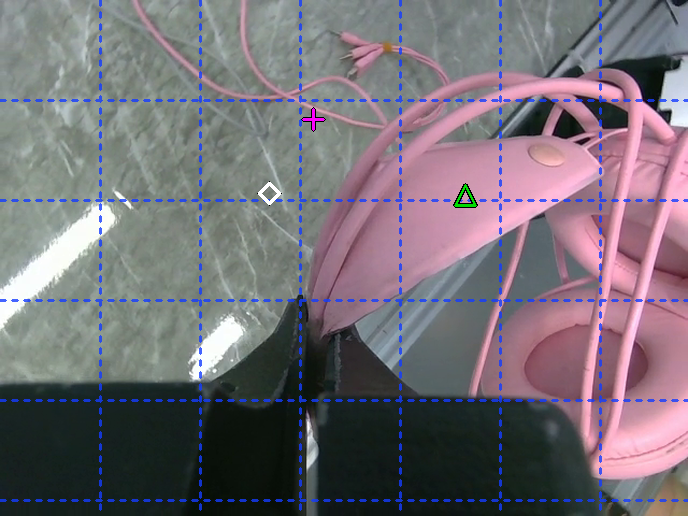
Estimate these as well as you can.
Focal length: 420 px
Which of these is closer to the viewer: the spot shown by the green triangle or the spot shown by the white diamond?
The spot shown by the green triangle is closest.

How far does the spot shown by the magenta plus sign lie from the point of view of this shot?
I'd estimate 16.3 inches.

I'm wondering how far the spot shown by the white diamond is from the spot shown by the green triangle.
I'd say 12.0 inches.

